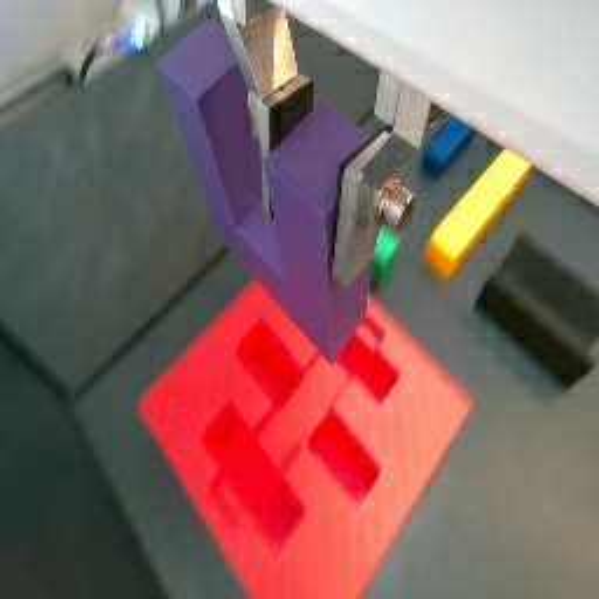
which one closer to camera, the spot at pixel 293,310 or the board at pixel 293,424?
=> The spot at pixel 293,310.
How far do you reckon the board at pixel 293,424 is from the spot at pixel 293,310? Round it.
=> Approximately 17 cm.
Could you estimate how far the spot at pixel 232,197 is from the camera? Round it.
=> Approximately 20 cm.
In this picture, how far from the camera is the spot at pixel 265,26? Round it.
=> Approximately 13 cm.
